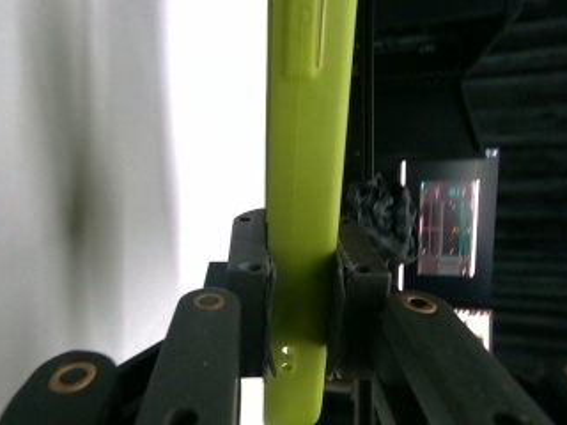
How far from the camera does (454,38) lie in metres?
1.274

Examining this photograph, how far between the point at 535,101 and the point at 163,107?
1.962 meters

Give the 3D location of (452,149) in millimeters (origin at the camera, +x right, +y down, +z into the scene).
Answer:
(530, -199, 1257)

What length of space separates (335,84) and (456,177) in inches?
52.57

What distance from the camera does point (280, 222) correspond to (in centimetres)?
8.0

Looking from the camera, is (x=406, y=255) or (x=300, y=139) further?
(x=406, y=255)

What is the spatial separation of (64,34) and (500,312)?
2.155 m

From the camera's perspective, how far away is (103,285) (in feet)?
0.469

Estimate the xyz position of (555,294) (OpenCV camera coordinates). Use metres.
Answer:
(1.245, 0.379, 1.864)

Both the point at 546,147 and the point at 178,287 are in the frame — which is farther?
the point at 546,147

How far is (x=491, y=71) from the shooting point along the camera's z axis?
1.720 meters

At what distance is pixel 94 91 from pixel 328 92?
103mm

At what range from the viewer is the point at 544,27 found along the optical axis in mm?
1665

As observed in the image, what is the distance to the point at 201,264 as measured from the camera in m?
0.229

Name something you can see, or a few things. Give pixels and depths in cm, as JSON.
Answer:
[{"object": "case", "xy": [310, 133], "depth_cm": 7.5}]

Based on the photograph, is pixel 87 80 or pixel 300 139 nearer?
pixel 300 139

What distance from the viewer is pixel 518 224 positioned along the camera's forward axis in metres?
1.818

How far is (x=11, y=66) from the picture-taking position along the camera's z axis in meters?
0.103
